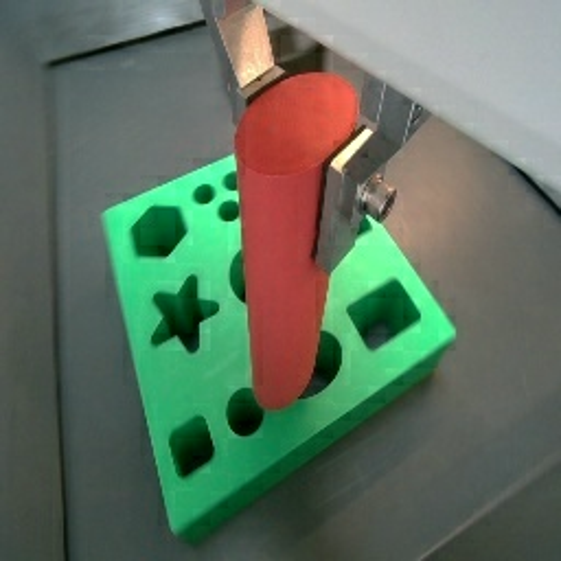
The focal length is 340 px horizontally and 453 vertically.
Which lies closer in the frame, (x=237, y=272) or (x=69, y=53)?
(x=237, y=272)

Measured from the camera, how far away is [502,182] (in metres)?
0.41

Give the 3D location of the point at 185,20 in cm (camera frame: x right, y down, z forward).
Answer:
(-15.1, -33.6, 58.1)

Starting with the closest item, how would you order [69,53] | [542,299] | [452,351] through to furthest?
1. [452,351]
2. [542,299]
3. [69,53]

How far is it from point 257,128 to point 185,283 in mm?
189

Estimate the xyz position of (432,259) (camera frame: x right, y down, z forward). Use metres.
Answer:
(0.166, -0.018, 0.358)

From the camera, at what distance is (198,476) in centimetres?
22.0

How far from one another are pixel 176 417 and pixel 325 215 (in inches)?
6.68

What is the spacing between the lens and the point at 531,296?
1.103ft

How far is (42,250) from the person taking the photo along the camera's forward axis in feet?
1.16

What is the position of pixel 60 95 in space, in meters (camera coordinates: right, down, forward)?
(-0.315, -0.207, 0.500)

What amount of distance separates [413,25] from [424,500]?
264 mm

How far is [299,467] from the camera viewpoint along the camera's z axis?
26.8cm

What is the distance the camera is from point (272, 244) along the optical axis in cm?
12.7

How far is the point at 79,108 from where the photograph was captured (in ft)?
1.59

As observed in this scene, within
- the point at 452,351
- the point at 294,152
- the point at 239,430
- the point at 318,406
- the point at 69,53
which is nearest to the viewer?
the point at 294,152

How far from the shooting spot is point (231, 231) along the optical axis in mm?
312

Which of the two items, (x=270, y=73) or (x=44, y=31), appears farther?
(x=44, y=31)

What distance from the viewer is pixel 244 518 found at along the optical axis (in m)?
0.25

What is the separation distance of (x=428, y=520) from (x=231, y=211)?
0.840ft

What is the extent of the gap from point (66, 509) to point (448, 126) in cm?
52.6

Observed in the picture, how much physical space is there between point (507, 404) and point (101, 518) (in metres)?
0.33

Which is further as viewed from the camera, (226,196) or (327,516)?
(226,196)
